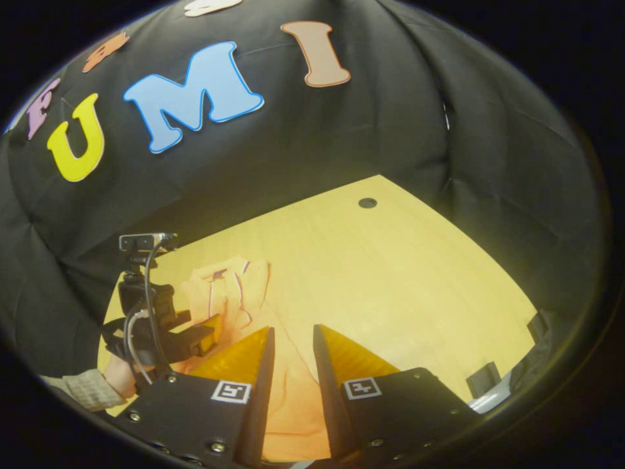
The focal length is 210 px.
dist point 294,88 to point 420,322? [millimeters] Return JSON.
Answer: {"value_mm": 711}
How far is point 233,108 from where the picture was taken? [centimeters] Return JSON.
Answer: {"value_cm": 46.2}
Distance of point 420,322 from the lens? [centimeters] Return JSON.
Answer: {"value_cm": 29.1}
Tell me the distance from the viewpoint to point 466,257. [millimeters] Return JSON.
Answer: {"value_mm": 359}
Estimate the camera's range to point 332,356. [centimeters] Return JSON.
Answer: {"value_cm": 10.6}
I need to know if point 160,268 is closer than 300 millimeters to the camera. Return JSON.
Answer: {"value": false}
